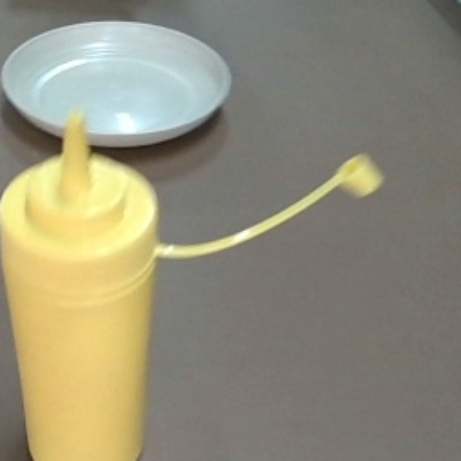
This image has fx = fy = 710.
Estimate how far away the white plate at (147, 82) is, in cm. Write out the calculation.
True size ≈ 20.0 cm
Edges: (2, 84), (229, 84)
Size in the image = 229 − 2 = 227 px
Distance = focal length × true size ÷ size in the image = 710 × 20.0 ÷ 227 = 62.6 cm
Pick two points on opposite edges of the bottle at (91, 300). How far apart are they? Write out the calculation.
True size ≈ 5.8 cm
Edges: (8, 300), (151, 300)
Size in the image = 151 − 8 = 143 px
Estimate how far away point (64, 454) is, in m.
0.34
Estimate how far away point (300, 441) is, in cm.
39.4
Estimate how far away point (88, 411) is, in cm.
32.2
